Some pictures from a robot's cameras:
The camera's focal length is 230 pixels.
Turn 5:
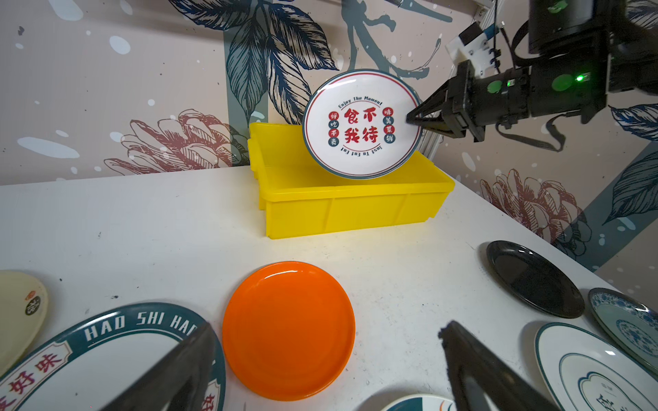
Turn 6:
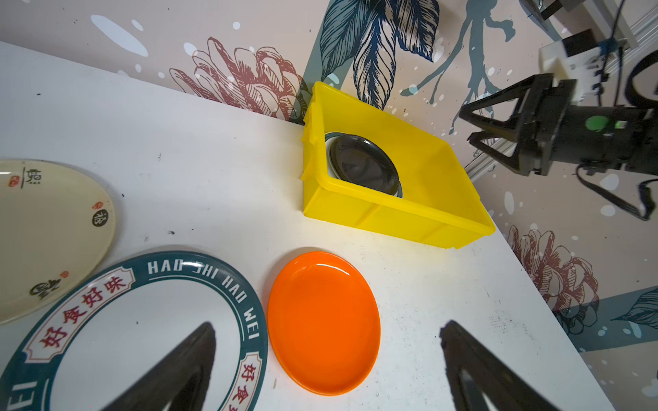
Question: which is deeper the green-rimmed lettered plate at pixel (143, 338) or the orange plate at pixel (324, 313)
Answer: the orange plate

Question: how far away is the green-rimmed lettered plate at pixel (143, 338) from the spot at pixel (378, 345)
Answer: 25.1 centimeters

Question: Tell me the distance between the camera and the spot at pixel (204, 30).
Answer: 36.1 centimeters

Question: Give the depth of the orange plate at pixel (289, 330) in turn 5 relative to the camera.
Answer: 27.3 centimeters

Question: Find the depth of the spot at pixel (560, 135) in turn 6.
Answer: 24.4 centimeters

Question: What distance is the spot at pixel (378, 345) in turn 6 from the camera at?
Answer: 29.1 centimeters

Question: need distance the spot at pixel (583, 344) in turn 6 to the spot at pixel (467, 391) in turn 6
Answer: 76.6 centimeters

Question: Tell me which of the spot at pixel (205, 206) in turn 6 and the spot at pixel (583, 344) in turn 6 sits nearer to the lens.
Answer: the spot at pixel (205, 206) in turn 6

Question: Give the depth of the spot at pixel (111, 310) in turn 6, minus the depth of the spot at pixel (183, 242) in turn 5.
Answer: -13.6 centimeters

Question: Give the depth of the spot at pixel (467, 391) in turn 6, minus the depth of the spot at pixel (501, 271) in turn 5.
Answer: -33.3 centimeters

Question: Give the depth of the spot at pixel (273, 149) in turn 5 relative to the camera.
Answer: 52.1 centimeters

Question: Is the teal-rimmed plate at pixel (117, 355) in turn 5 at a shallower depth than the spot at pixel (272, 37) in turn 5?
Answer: yes

